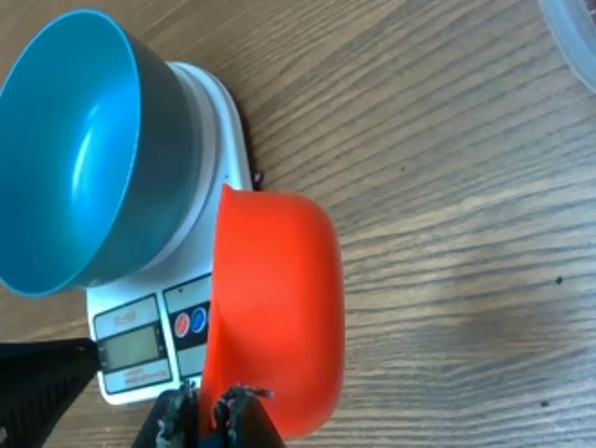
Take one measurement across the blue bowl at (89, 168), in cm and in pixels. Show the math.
Physical size: about 15.5 cm
Edge pixels: (88, 9), (88, 286)
Apparent size = 286 - 9 = 277 px
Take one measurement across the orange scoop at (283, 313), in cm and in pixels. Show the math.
Physical size: about 2.8 cm
Edge pixels: (212, 307), (341, 319)
Apparent size = sqrt((341 - 212)^2 + (319 - 307)^2) = 130 px
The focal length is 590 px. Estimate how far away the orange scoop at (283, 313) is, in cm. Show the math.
Depth = focal length * physical size / apparent size = 590 * 2.8 / 130 = 12.7 cm
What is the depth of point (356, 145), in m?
0.323
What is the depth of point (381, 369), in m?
0.290
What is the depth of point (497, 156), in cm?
27.2
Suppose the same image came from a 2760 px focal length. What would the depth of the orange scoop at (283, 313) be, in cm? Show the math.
Depth = focal length * physical size / apparent size = 2760 * 2.8 / 130 = 59.4 cm
